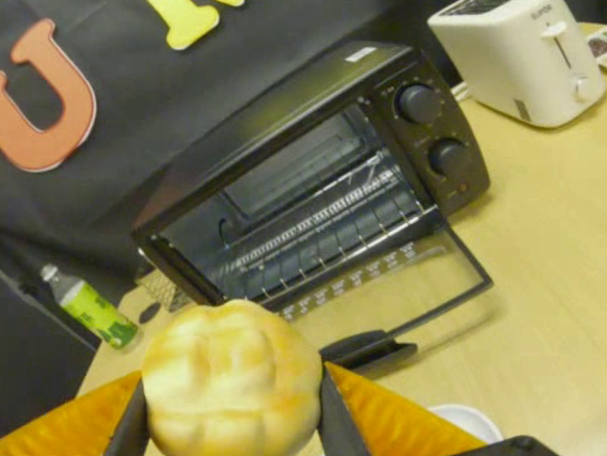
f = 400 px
Question: Which is at less depth: the green bottle seen at (91, 305) or the white pop-up toaster seen at (522, 54)?
Answer: The white pop-up toaster is the nearer one.

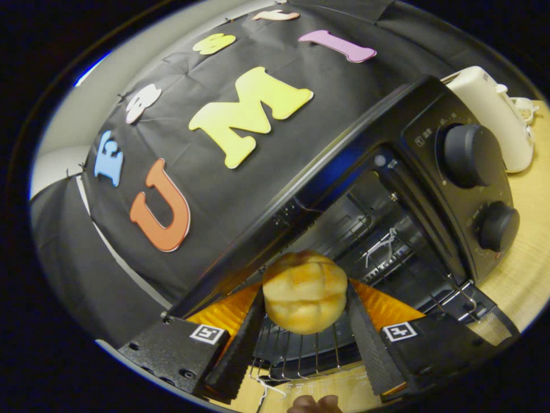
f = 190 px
Question: Which is at less depth: the spot at (228, 343) or the spot at (201, 257)?
Answer: The spot at (228, 343) is the nearer one.

